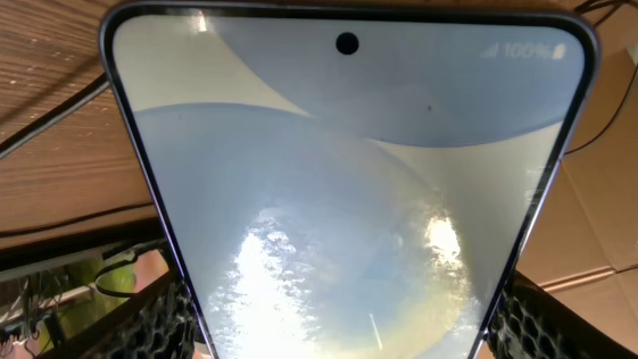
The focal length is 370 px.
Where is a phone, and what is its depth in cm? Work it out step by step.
Location: (351, 120)
Edge pixels: (145, 173), (551, 179)
Apparent span = √((551 - 145)² + (179 - 173)²) = 406 px
Actual span ≈ 7.3 cm
Depth = focal length · actual span / apparent span = 370 · 7.3 / 406 = 6.7 cm
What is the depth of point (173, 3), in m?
0.05
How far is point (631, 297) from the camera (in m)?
0.81
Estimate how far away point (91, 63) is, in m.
0.13
